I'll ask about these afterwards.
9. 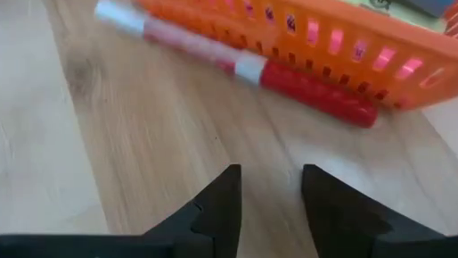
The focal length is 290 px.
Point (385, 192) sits 10.4 centimeters from the camera.
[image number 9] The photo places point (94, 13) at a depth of 15.0 centimeters.
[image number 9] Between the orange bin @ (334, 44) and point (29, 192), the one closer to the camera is the orange bin @ (334, 44).
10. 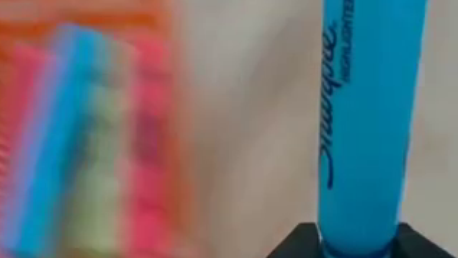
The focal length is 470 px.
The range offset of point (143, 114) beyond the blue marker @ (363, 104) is 17.4 centimeters.
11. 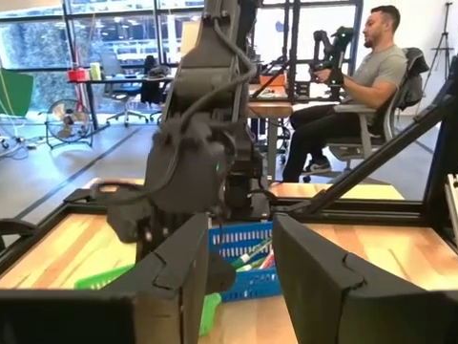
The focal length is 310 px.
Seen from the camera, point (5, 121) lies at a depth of 436.0 centimeters.
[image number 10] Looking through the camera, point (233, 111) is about 26.9 centimeters away.
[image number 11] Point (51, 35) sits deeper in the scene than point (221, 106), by 389.9 centimeters.
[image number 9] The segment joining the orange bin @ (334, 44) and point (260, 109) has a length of 4.5 centimeters.
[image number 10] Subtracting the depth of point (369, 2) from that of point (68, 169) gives 16.3 centimeters.
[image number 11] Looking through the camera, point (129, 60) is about 426.6 centimeters away.
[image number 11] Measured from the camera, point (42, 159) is 341.4 centimeters away.
